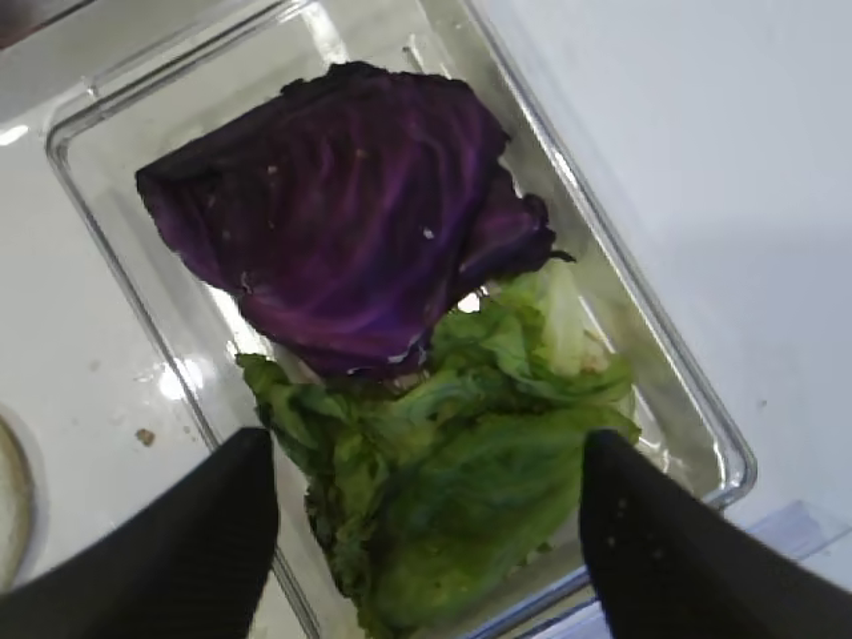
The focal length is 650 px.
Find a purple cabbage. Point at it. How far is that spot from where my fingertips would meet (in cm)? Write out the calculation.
Where the fingertips would meet: at (428, 479), depth ≈ 11.9 cm
Purple cabbage: at (350, 207), depth ≈ 19.7 cm
Forward = object depth - fingertip depth = 19.7 - 11.9 = 7.8 cm
Right of the fingertips ≈ -2.4 cm
Down from the fingertips ≈ -6.1 cm
Straight-line distance = √(forward² + right² + down²) = √(7.8² + (-2.4)² + (-6.1)²) = 10.2 cm
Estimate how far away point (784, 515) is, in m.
0.235
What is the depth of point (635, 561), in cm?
9.3
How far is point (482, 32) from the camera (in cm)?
22.2
